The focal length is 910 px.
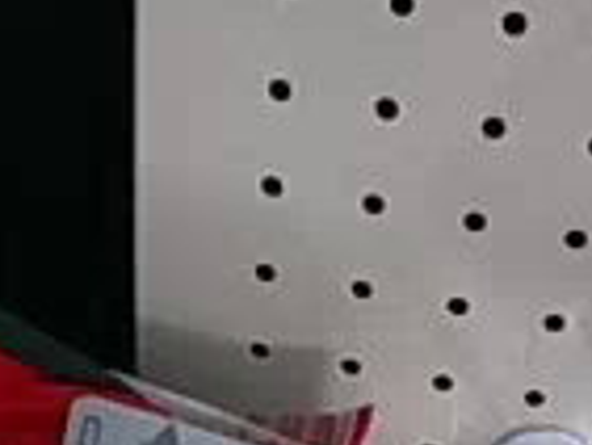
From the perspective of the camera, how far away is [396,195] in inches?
10.10

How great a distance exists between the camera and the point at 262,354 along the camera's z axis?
29.5 cm

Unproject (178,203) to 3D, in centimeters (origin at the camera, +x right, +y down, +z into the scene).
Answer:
(-3.3, -0.6, 27.3)

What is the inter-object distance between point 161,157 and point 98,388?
0.066 m

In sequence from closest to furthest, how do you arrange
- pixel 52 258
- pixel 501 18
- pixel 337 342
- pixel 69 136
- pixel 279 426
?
pixel 501 18 → pixel 279 426 → pixel 337 342 → pixel 69 136 → pixel 52 258

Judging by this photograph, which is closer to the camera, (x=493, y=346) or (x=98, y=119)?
(x=493, y=346)

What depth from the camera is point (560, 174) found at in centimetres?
24.2

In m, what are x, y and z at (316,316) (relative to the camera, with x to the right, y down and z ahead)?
(0.007, 0.029, 0.282)

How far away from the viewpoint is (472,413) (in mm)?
288

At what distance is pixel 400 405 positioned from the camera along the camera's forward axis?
292 mm

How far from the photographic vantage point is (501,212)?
252 millimetres

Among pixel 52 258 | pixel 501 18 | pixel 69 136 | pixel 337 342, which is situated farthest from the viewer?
pixel 52 258

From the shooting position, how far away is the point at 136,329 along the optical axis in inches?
11.81

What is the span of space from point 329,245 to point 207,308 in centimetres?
4.6

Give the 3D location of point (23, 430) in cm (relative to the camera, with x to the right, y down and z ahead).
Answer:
(-7.2, 5.6, 26.0)

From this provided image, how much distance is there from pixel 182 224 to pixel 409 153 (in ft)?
0.236

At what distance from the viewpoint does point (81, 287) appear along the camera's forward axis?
333 mm

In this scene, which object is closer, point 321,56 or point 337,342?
point 321,56

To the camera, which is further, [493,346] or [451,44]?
[493,346]

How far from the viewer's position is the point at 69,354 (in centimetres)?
25.7

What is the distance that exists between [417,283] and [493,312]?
0.97 inches

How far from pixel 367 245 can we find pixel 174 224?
5.7 cm

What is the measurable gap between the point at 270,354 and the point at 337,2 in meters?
0.117
